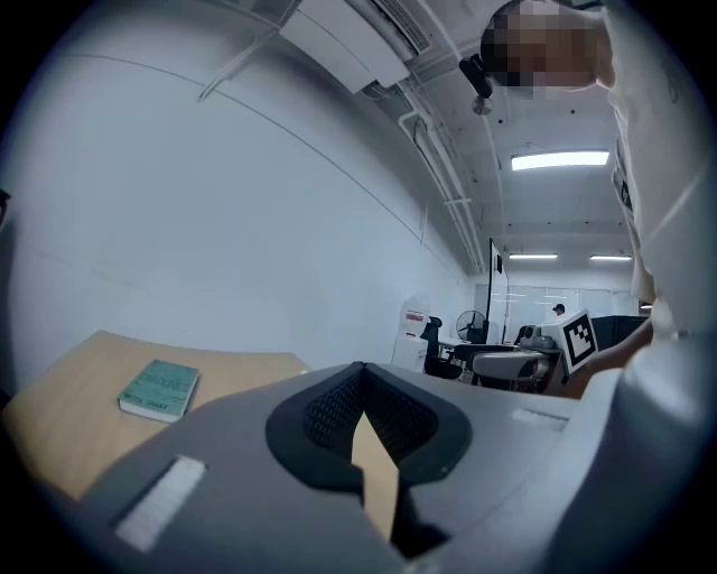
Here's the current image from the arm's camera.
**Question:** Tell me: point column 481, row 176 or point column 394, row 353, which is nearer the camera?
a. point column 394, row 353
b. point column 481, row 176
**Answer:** a. point column 394, row 353

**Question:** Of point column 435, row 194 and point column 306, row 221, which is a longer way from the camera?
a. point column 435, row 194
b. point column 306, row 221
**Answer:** a. point column 435, row 194

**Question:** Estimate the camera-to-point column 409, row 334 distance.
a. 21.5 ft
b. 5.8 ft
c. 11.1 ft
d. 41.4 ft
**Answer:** b. 5.8 ft

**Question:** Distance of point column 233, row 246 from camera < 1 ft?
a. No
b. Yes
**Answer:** a. No

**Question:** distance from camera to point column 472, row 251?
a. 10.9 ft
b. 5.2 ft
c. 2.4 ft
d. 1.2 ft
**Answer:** a. 10.9 ft

